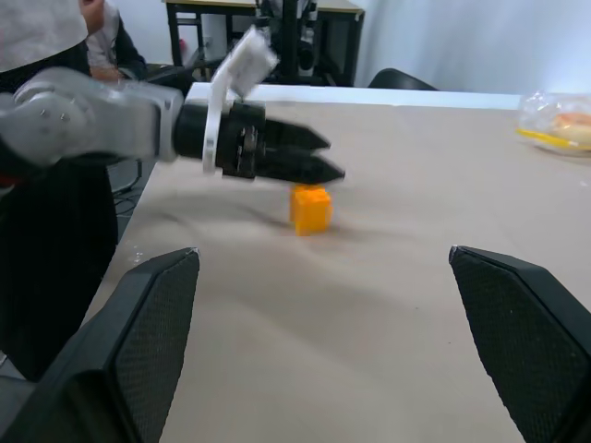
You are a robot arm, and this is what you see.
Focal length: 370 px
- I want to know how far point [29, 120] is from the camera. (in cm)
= 25.4
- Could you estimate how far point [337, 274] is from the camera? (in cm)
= 29.8
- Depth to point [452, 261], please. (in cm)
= 9.9
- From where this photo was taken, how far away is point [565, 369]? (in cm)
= 6.1
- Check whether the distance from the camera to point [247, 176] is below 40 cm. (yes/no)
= Yes
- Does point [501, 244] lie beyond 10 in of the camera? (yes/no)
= Yes
